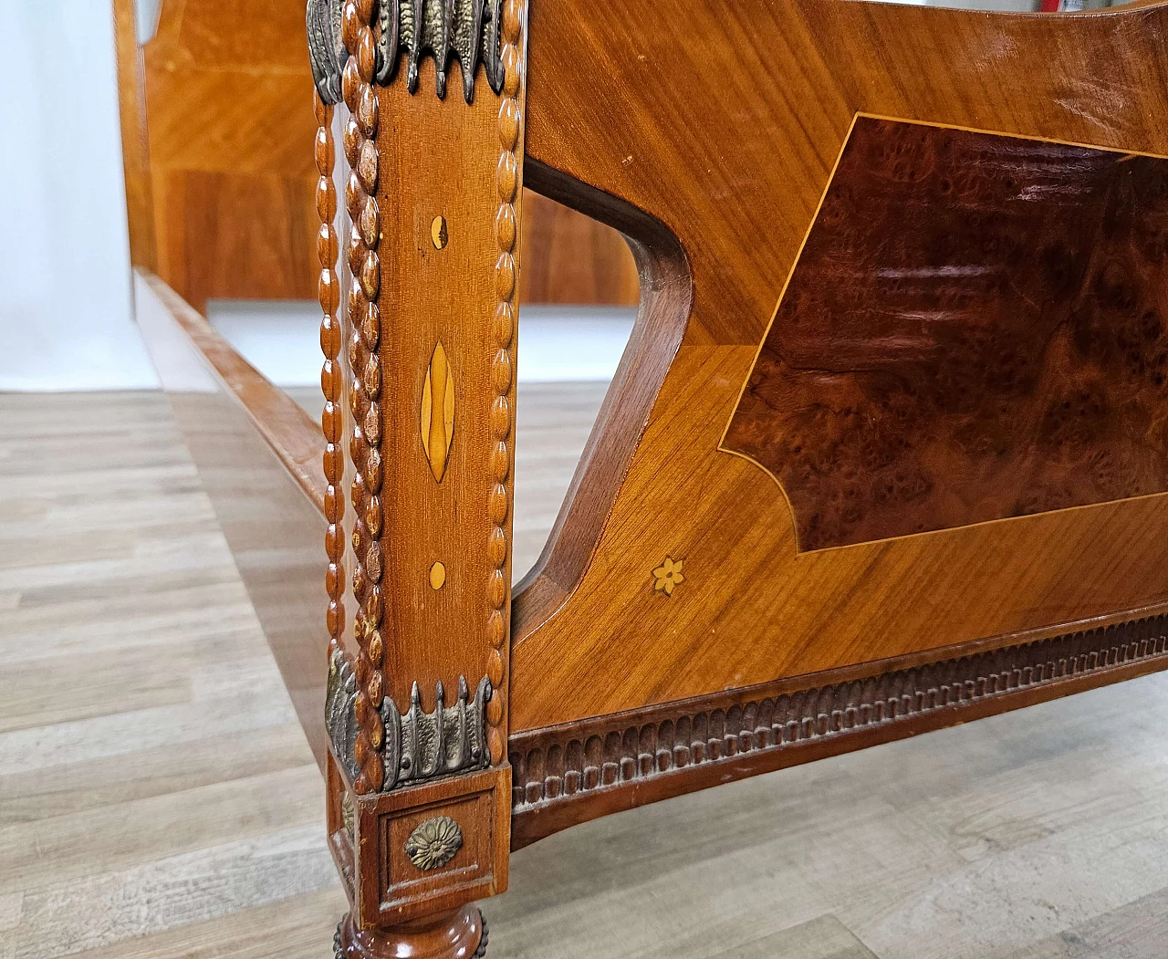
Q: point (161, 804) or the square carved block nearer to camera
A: Should be the square carved block.
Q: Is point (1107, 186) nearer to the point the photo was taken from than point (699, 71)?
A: No
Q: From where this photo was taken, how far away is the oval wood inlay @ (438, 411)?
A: Its depth is about 30.5 inches.
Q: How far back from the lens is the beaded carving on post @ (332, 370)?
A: It's about 30.9 inches away.
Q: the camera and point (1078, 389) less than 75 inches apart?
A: Yes
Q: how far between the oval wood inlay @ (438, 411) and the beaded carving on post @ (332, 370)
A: Around 2.6 inches.
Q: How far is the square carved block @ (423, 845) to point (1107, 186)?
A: Around 24.4 inches, point to point.
